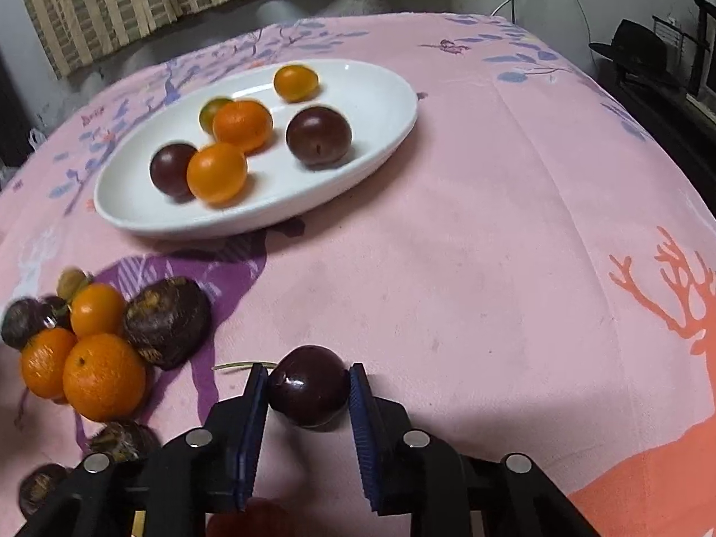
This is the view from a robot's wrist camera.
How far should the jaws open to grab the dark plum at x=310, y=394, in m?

0.028

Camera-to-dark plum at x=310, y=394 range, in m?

0.110

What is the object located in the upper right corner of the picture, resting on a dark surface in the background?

It appears to be a black hat with a brim.

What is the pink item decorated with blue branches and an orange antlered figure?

A tablecloth

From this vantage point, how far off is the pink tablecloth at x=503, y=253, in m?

0.148

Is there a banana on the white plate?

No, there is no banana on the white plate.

